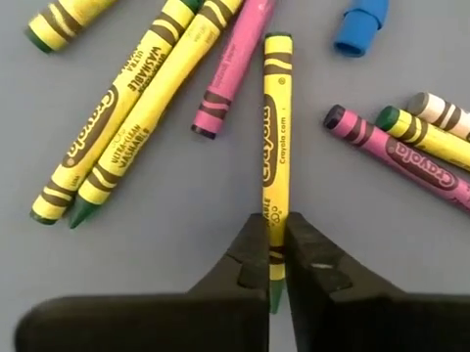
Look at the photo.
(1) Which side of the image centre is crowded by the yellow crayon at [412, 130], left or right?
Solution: Right
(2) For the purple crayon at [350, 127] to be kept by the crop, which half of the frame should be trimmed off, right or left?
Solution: Left
